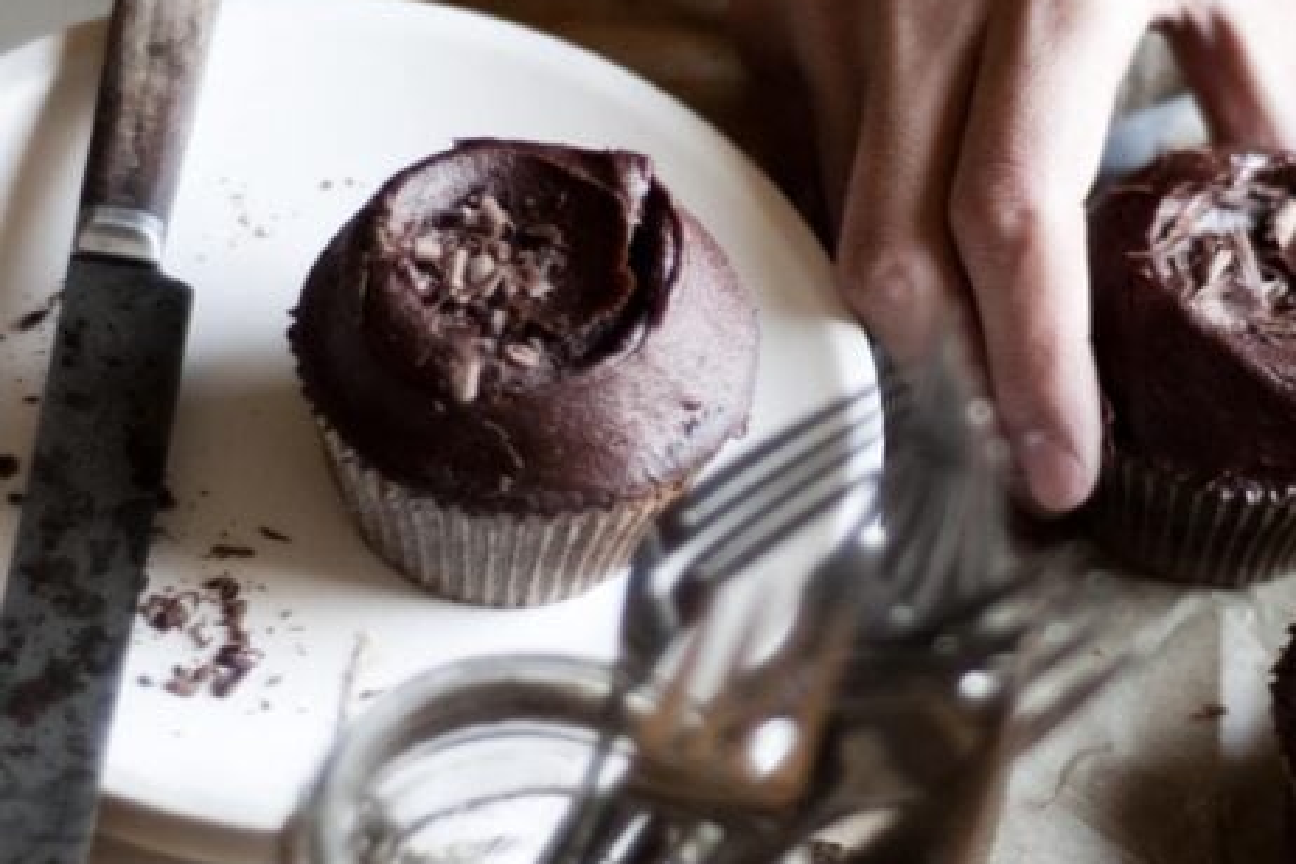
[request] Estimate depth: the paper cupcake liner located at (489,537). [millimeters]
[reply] 659 mm
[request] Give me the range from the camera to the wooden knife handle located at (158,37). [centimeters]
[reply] 71.0 cm
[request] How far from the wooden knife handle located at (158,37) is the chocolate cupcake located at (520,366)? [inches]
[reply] 4.1 in
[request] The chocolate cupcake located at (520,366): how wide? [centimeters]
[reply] 6.9 cm
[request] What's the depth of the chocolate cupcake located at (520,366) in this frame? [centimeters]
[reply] 65.2 cm
